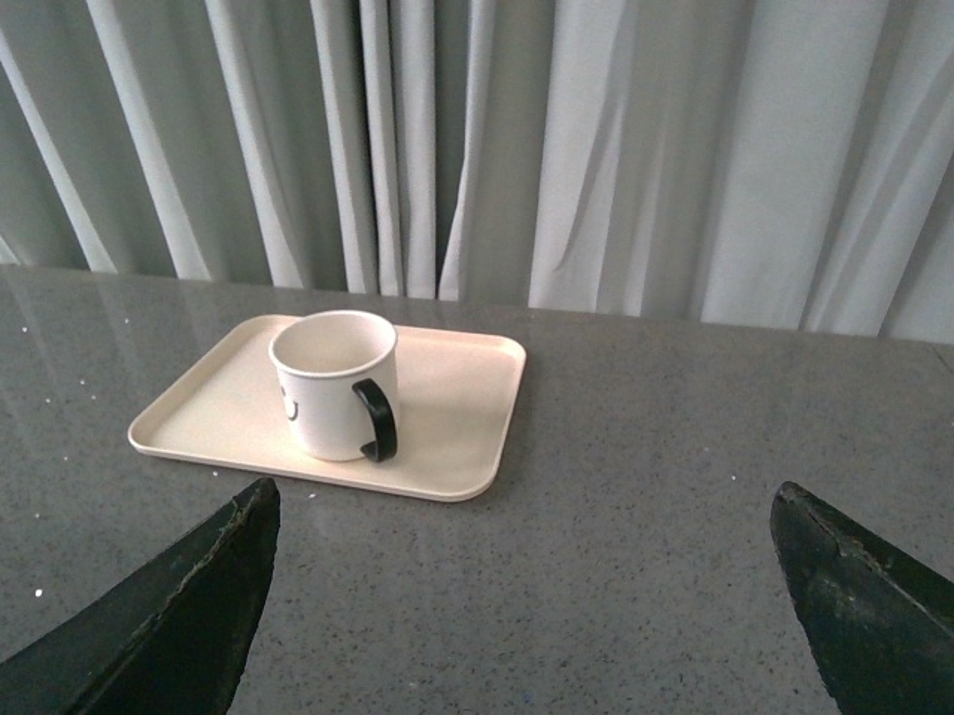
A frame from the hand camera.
**Question:** Check whether the mug located at (x=333, y=386) measures more than 6 cm from side to side.
[1] Yes
[2] No
**Answer:** [1] Yes

**Question:** Measure longest side of the mug located at (x=333, y=386).
[1] 23.5 cm
[2] 11.9 cm
[3] 46.7 cm
[4] 92.5 cm
**Answer:** [2] 11.9 cm

**Question:** I'd like the distance from the camera to the plate located at (x=462, y=401).
[1] 53.0 cm
[2] 24.2 cm
[3] 116.1 cm
[4] 254.3 cm
**Answer:** [1] 53.0 cm

**Question:** Q: distance between the plate located at (x=462, y=401) and the mug located at (x=333, y=386)?
[1] 7.3 cm
[2] 15.2 cm
[3] 21.9 cm
[4] 10.5 cm
**Answer:** [2] 15.2 cm

**Question:** Give me the depth of the mug located at (x=333, y=386).
[1] 98.9 cm
[2] 26.0 cm
[3] 40.6 cm
[4] 63.4 cm
**Answer:** [3] 40.6 cm

